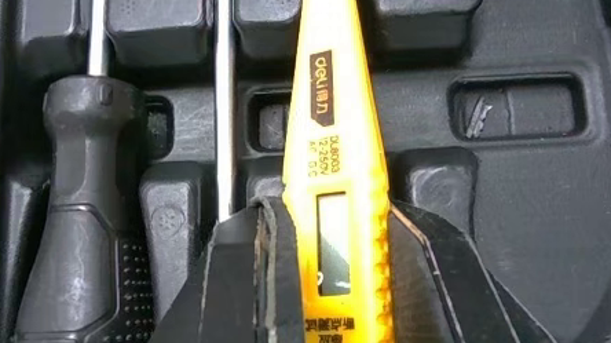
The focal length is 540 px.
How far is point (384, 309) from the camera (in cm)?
8.9
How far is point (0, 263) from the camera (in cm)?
10.5
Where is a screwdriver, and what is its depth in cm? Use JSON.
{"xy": [336, 197], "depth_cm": 9.5}
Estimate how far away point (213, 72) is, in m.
0.118
